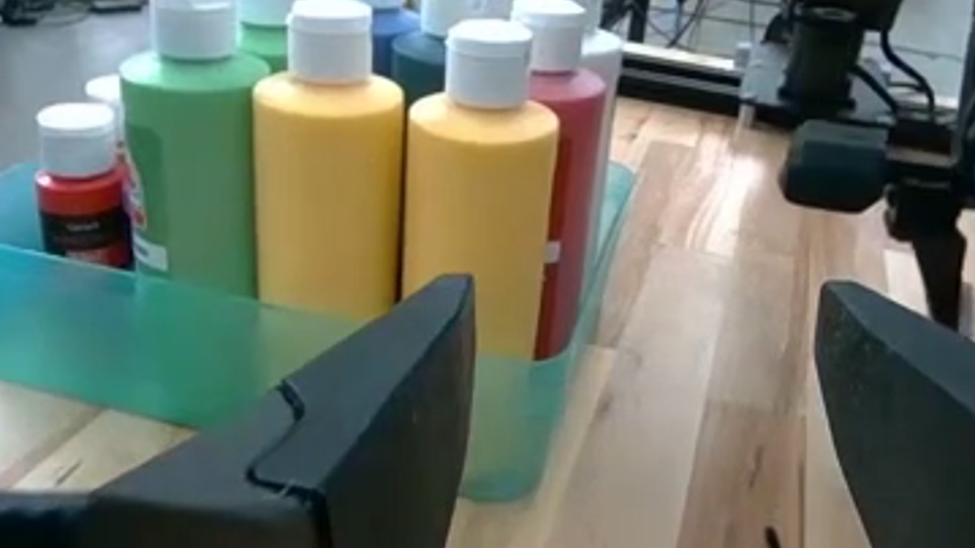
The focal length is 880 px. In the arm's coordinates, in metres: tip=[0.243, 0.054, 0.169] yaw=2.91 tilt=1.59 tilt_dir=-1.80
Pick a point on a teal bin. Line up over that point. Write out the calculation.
Teal bin: at (52, 267)
Spot straight below the gripper: below the image
Error right in the image ~ -0.195 m
Error up in the image ~ 0.198 m
Image right, in the arm's axes = (cos(yaw), sin(yaw)) = (cos(2.91), sin(2.91)) = (-0.973, 0.230)
Image up, in the arm's axes = (-sin(yaw), cos(yaw)) = (-0.230, -0.973)
Move = error right * image right + error up * image up = -0.195 * (-0.973, 0.230) + 0.198 * (-0.230, -0.973) = (0.144, -0.238) m
Goal = tip + move = (0.243, 0.054) + (0.144, -0.238) = (0.387, -0.184) m
Distance to move = sqrt(0.144**2 + (-0.238)**2) = 0.278 m
Lined up already (within 0.02 m)? 0.278 >= 0.02, so no
